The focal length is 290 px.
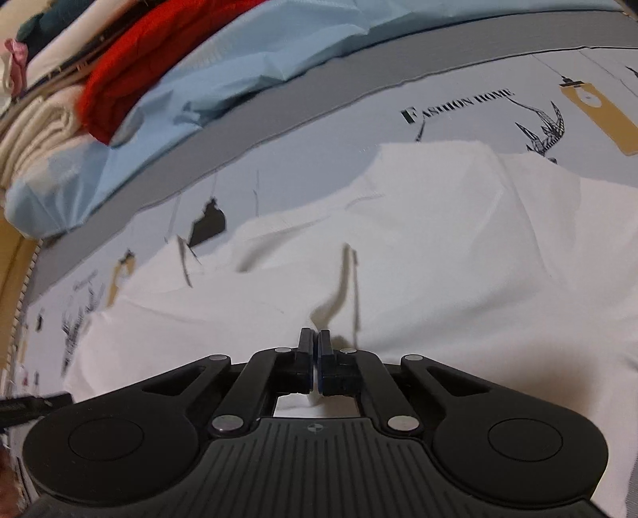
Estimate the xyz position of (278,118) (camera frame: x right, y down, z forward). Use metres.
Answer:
(-0.049, -0.192, 0.356)

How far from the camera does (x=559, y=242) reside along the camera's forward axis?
146 millimetres

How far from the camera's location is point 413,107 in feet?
0.849

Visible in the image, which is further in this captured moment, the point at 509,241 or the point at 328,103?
the point at 328,103

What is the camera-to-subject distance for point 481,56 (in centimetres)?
25.7

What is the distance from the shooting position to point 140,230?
0.385m

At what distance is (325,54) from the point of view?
14.80 inches

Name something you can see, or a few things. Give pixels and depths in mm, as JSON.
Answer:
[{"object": "red folded blanket", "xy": [151, 59], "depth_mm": 411}, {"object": "white garment", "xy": [438, 247], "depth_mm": 185}]

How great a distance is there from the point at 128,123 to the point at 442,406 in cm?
72.0

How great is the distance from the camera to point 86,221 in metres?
0.577

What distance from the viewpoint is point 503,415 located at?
52 millimetres

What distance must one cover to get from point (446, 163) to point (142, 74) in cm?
58.4

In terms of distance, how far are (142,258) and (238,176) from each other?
16.6 cm

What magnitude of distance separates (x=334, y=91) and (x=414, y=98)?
11.4 centimetres

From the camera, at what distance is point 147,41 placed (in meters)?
0.369

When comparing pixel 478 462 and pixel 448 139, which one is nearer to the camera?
pixel 478 462

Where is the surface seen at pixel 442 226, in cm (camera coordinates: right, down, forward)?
(8.7, -2.7, 19.1)

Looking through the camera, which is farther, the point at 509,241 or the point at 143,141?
the point at 143,141
